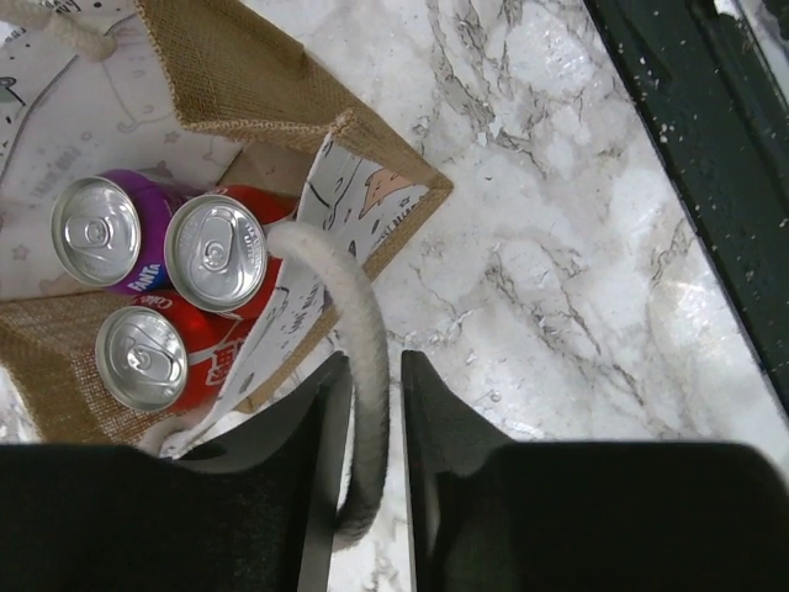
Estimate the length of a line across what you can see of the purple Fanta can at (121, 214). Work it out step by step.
Actual span ~ 6.0 cm
Edges: (98, 286), (136, 173)
Span in the image = sqrt((136 - 98)**2 + (286 - 173)**2) = 119 px
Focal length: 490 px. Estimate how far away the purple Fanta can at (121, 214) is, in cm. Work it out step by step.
Distance = focal length * actual span / span in the image = 490 * 6.0 / 119 = 24.7 cm
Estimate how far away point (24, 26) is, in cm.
18.2
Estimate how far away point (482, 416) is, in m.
0.093
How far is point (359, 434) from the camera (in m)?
0.115
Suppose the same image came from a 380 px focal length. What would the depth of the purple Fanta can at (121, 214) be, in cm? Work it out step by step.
Distance = focal length * actual span / span in the image = 380 * 6.0 / 119 = 19.2 cm
